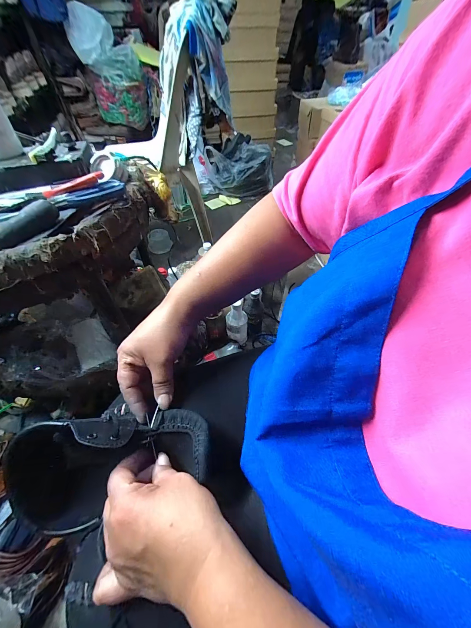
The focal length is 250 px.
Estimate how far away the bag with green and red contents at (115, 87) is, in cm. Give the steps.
Edge pixels: (114, 46), (141, 130)
Physical span ≈ 45.9 cm
Apparent span = √((141 - 114)² + (130 - 46)²) = 88 px
Depth = focal length × physical span / apparent span = 250 × 45.9 / 88 = 130.4 cm
